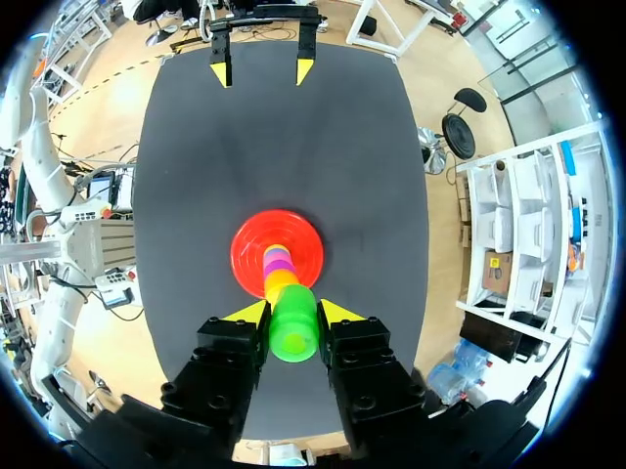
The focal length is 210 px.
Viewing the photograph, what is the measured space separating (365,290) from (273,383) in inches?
12.00

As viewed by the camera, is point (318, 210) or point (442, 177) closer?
point (318, 210)

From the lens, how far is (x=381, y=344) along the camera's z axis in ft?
0.251

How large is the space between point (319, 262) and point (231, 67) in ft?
1.124

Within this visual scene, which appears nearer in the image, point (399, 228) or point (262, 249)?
point (262, 249)

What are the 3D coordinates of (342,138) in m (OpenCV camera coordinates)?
(0.087, -0.189, 0.399)

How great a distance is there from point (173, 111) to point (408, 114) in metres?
0.573

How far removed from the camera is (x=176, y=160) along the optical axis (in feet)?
1.181

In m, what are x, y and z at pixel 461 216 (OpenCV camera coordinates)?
(1.237, -0.092, 1.248)

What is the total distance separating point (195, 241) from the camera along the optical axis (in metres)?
0.366

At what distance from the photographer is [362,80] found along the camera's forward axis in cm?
40.7

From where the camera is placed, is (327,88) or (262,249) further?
(327,88)

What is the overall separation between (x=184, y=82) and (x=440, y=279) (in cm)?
174.0

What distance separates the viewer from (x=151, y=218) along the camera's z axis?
1.159ft

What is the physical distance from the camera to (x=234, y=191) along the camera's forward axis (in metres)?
0.376

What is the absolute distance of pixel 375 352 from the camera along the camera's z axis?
72mm

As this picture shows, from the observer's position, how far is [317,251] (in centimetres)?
37.1
